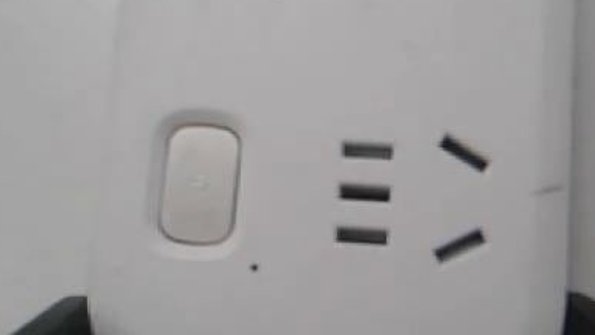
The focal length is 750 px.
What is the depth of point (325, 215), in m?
0.107
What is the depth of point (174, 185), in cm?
11.0
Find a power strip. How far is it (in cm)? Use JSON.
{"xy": [332, 242], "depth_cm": 10.6}
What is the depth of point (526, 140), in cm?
10.9
